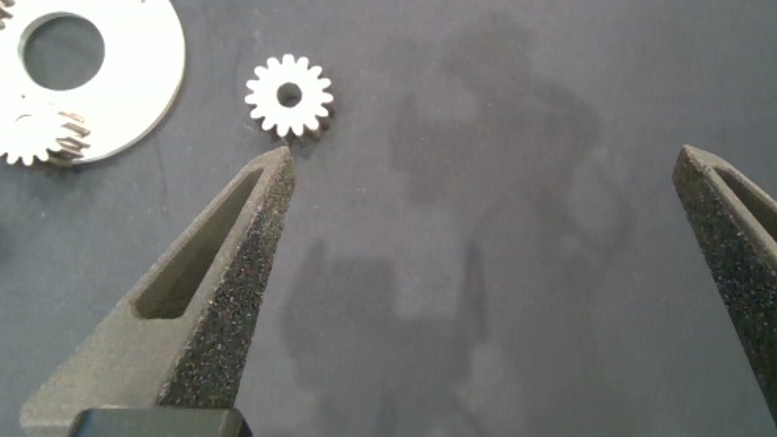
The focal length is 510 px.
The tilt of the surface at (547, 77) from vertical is 90°.
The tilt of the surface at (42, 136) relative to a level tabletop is 10°.
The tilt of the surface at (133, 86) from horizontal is 3°.
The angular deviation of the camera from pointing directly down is 4°.
